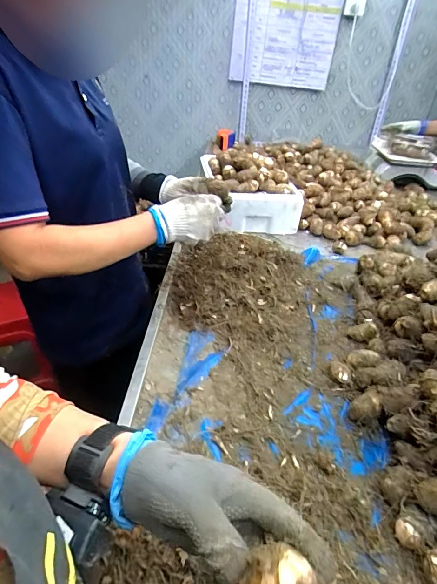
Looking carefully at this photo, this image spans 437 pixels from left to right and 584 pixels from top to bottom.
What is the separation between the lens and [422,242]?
1.20 metres

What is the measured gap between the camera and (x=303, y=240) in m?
1.15

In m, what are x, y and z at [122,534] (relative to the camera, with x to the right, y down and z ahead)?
(-0.106, 0.268, 0.397)

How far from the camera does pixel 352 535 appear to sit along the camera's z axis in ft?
1.41

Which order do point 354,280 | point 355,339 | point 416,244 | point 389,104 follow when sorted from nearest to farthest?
point 355,339
point 354,280
point 416,244
point 389,104

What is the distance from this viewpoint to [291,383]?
2.070 feet

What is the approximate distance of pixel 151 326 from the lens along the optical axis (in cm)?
71.5

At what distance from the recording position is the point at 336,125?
236.5 cm

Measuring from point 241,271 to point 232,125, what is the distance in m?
1.83

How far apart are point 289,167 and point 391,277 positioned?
1026 mm

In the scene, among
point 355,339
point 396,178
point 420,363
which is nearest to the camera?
point 420,363

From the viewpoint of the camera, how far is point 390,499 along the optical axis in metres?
0.46

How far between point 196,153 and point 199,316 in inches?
74.09

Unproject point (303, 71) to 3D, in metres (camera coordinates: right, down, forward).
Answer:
(0.573, -1.486, 2.426)

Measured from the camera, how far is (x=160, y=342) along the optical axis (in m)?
0.70

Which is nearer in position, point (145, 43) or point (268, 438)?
point (268, 438)

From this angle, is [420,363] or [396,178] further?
[396,178]

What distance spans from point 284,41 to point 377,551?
108.26 inches

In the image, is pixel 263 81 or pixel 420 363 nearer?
pixel 420 363

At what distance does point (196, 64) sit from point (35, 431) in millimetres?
2577

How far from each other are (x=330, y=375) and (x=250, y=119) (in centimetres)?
211.7

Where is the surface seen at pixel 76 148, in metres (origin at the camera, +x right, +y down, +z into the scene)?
(-0.238, -0.240, 0.601)

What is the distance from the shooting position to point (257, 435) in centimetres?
53.5
